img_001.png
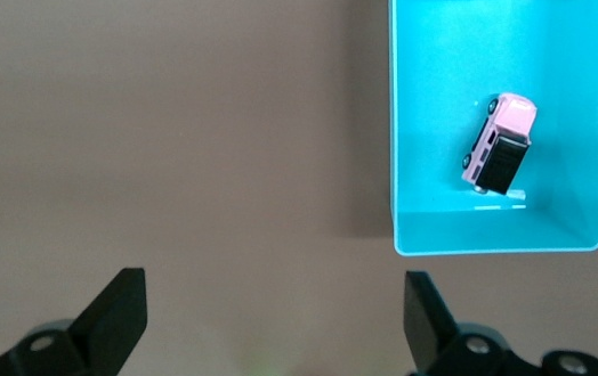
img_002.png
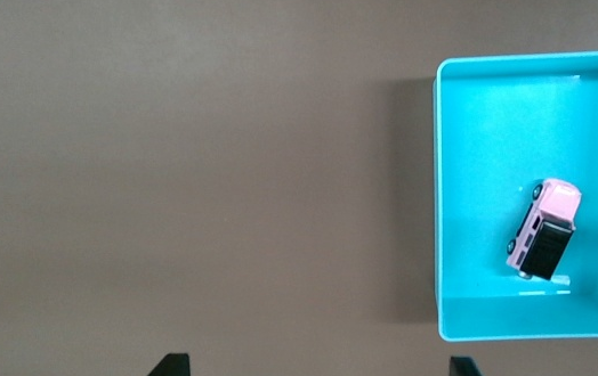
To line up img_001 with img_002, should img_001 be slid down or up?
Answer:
down
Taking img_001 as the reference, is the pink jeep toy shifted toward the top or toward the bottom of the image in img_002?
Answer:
toward the bottom
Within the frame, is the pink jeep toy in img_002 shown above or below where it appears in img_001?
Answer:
below
